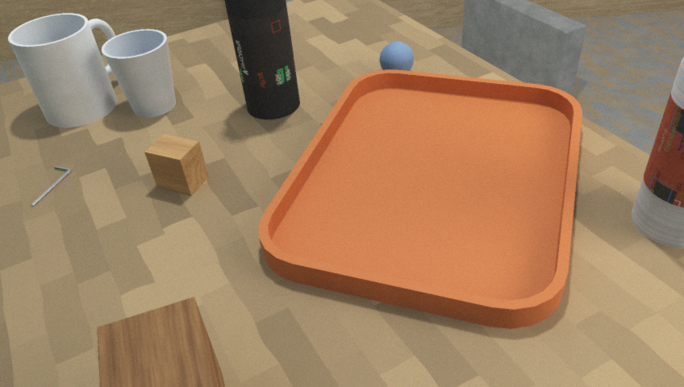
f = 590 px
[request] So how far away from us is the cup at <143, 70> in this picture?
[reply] 61.7 cm
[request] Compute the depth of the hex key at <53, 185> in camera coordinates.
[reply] 57.3 cm
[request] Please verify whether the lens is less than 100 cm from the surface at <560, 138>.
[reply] yes
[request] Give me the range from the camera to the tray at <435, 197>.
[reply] 51.6 cm
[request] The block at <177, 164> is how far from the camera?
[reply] 52.7 cm
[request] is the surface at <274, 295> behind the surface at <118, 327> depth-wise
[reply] yes
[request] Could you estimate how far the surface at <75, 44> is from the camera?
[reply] 61.3 cm
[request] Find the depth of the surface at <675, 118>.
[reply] 40.5 cm
